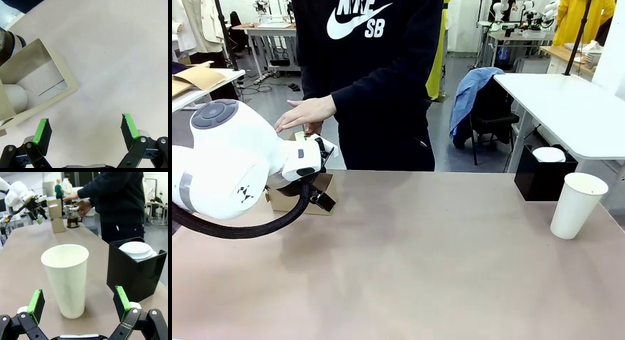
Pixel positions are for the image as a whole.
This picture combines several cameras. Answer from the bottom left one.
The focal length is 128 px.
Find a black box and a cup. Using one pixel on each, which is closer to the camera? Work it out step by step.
Black box: at (135, 273), depth ≈ 24.5 cm
Cup: at (67, 277), depth ≈ 20.9 cm
Compare the depths: 20.9 < 24.5
Answer: cup
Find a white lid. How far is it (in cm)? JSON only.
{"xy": [136, 250], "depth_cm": 27.1}
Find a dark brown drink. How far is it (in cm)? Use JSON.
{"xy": [73, 224], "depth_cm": 93.4}
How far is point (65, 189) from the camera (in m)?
4.028
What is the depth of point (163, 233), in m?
3.291
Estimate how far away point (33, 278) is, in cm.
44.3
